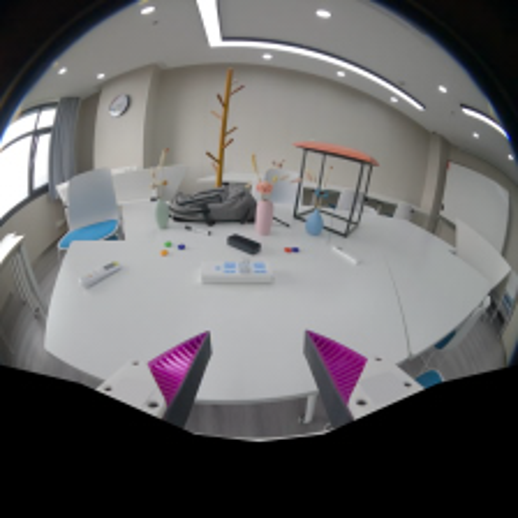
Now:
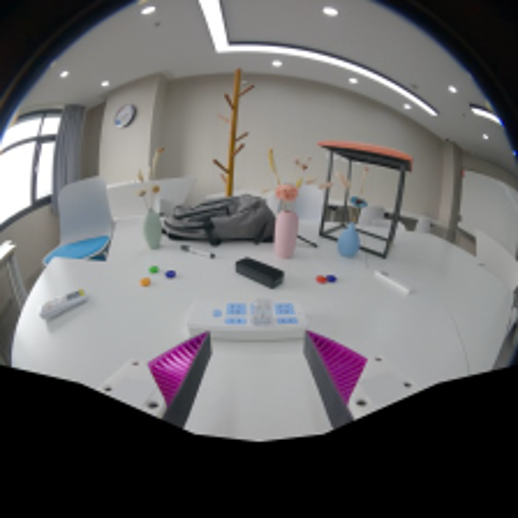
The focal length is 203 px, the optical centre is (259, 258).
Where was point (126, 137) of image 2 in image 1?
[120, 126]
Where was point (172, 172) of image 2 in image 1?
[164, 157]
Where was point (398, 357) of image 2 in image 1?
[335, 300]
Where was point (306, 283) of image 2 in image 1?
[276, 252]
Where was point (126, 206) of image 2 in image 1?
[125, 192]
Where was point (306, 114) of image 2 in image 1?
[293, 104]
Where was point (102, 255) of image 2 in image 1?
[115, 236]
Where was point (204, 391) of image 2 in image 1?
[212, 309]
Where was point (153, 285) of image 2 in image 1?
[170, 255]
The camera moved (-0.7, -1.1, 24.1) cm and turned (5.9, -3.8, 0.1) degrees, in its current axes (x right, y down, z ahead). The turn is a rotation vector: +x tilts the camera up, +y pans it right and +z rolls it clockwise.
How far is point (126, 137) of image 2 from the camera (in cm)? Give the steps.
In image 1: (120, 126)
Lens distortion: too large to triangulate
Depth ~ 194.2 cm
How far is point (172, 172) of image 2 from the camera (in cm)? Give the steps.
In image 1: (164, 157)
Lens distortion: too large to triangulate
Depth ~ 259.4 cm
